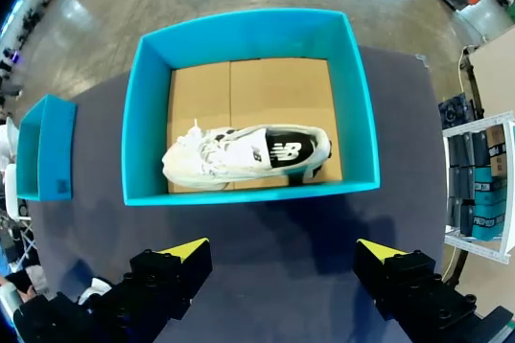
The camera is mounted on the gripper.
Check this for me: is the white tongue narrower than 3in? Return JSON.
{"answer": true}

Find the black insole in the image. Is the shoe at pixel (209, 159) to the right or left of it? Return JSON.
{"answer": "left"}

